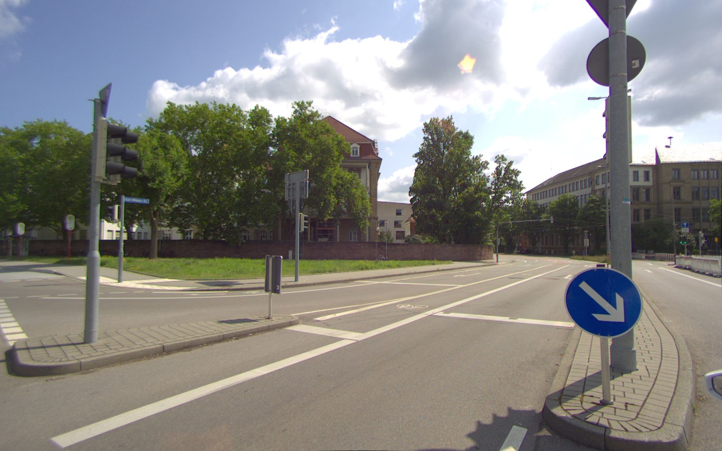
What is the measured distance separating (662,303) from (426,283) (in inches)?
325

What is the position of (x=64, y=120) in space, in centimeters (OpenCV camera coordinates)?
(-4247, -1474, 5250)

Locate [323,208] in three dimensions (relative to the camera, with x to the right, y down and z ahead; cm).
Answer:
(-463, -217, 4283)

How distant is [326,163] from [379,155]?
58.4 feet

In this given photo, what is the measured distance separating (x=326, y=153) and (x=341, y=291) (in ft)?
106

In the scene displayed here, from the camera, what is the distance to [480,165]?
197 ft

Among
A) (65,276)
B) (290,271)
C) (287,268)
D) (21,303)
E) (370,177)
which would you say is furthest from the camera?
(370,177)

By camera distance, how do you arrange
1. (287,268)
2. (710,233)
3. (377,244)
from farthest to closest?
(710,233), (377,244), (287,268)

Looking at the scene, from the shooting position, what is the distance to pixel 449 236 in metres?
60.1

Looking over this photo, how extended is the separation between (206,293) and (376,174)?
208 ft

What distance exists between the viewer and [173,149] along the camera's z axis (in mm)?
31640

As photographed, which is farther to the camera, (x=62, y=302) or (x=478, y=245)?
(x=478, y=245)

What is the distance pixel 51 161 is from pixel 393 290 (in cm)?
5168

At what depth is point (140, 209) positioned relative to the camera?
44.0 m

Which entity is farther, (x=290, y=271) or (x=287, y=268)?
(x=287, y=268)

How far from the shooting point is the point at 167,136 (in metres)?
31.8

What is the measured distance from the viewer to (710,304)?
30.9ft

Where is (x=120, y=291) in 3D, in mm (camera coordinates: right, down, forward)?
(-7921, 1983, 12061)

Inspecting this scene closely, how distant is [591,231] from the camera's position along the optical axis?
258 ft

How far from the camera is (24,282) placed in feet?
43.2

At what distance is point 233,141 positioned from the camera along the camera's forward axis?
51.8 m

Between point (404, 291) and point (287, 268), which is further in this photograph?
point (287, 268)

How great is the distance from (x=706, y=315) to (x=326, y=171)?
3814 cm
